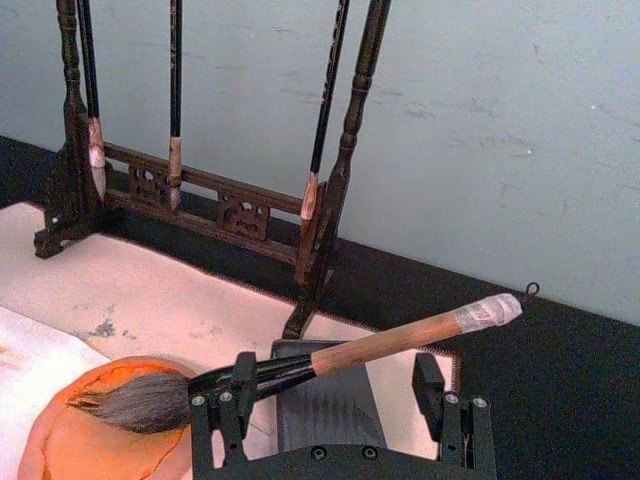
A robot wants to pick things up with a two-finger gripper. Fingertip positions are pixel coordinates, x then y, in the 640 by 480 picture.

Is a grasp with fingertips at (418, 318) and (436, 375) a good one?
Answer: Yes

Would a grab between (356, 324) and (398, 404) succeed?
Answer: Yes

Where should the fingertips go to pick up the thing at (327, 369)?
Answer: [[368, 331], [389, 393]]

